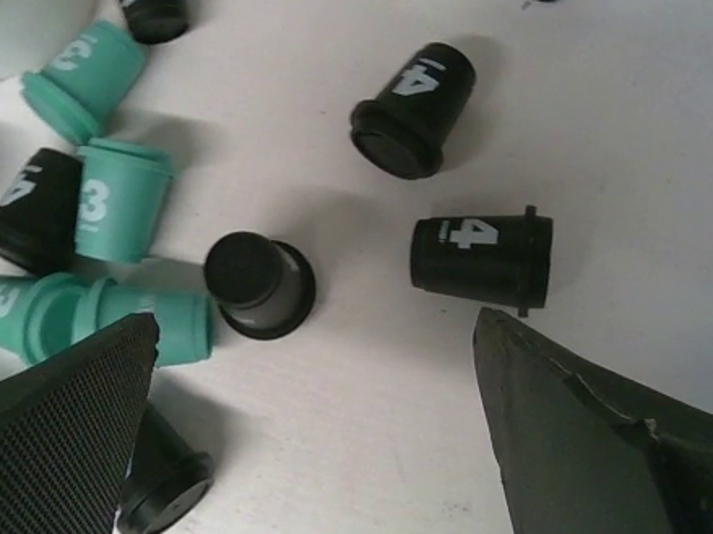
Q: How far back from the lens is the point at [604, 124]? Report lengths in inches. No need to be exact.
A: 9 inches.
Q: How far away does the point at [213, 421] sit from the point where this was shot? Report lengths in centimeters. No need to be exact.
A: 23 centimeters.
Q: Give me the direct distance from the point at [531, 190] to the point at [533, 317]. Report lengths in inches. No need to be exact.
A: 2 inches.
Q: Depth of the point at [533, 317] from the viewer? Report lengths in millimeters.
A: 227 millimeters.
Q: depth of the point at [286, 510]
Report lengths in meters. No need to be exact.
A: 0.22 meters.
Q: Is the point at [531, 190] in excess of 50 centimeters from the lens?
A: No.
